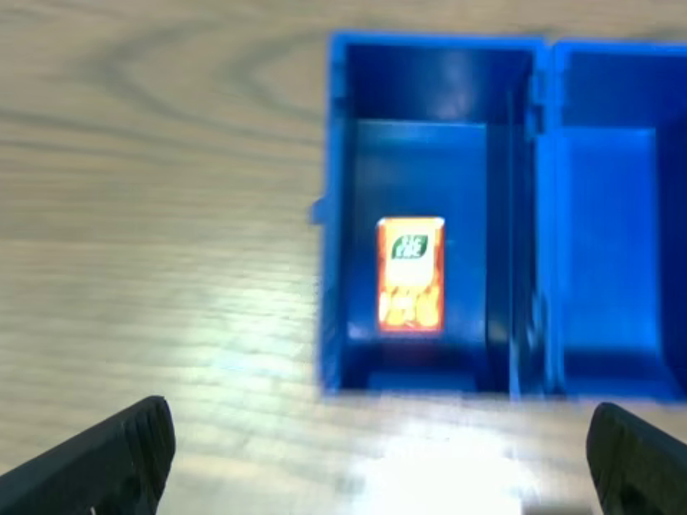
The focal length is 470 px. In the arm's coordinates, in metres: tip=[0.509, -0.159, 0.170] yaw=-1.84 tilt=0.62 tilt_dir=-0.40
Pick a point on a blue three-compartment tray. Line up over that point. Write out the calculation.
Blue three-compartment tray: pixel (620, 165)
Spot straight below the gripper: (362, 365)
Offset right in the picture ≈ 0.154 m
Offset up in the picture ≈ 0.120 m
Picture right, in the arm's axes = (cos(yaw), sin(yaw)) = (cos(-1.84), sin(-1.84)) = (-0.266, -0.964)
Picture up, in the arm's axes = (-sin(yaw), cos(yaw)) = (0.964, -0.266)
Move = offset right × picture right + offset up × picture up = 0.154 × (-0.266, -0.964) + 0.120 × (0.964, -0.266) = (0.075, -0.180) m
Goal = tip + move = (0.509, -0.159) + (0.075, -0.180) = (0.584, -0.339) m
Distance to move = √(0.075² + (-0.180)²) = 0.195 m
Lined up to begin with (within 0.02 m)? 0.195 ≥ 0.02, so no
